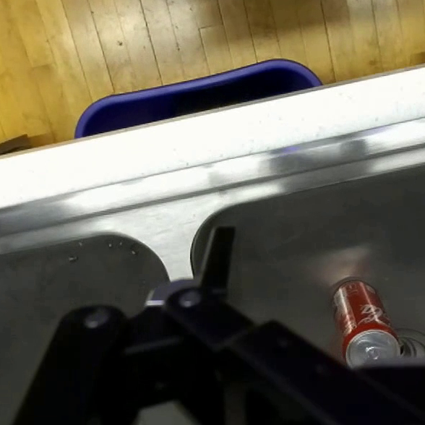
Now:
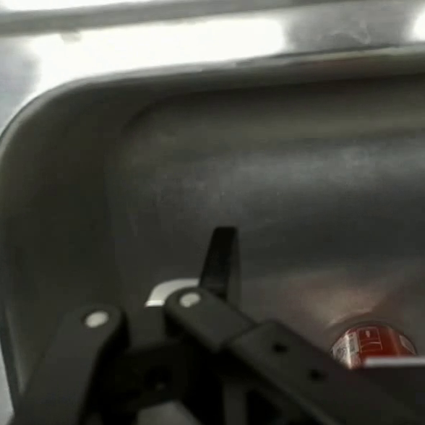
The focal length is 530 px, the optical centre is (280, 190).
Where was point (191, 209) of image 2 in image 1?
[252, 237]
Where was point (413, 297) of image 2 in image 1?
[371, 264]
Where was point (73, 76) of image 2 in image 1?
[223, 207]
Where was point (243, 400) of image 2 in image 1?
on the gripper
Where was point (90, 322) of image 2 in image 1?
on the gripper
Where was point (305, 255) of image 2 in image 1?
[313, 251]
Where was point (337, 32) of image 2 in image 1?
[319, 181]
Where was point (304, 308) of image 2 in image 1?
[316, 278]
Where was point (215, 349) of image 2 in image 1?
on the gripper
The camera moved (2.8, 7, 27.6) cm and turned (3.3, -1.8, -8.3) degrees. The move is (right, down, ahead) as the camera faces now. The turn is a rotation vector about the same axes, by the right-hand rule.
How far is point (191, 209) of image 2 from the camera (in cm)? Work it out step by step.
Match in image 1: (252, 237)
Lens distortion: small
Without the rotation = (252, 237) rotated by (-3.3, 1.8, 8.3) degrees = (260, 264)
Shift in x = 260 - 191 = 69 px
Pixels from centre = 260 - 280 = -20 px
Depth = (focal length × move right - pixels from centre × move ahead) / shift = (530 × 2.8 - (-20) × 27.6) / 69 = (1484 - (-552)) / 69 = 2036 / 69 = 29.5 cm
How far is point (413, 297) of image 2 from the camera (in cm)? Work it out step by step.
Match in image 1: (371, 264)
Lens distortion: small
Without the rotation = (371, 264) rotated by (-3.3, 1.8, 8.3) degrees = (375, 310)
Shift in x = 375 - 413 = -38 px
Pixels from centre = 375 - 280 = 95 px
Depth = (focal length × move right - pixels from centre × move ahead) / shift = (530 × 2.8 - 95 × 27.6) / (-38) = (1484 - 2622) / (-38) = -1138 / (-38) = 29.9 cm
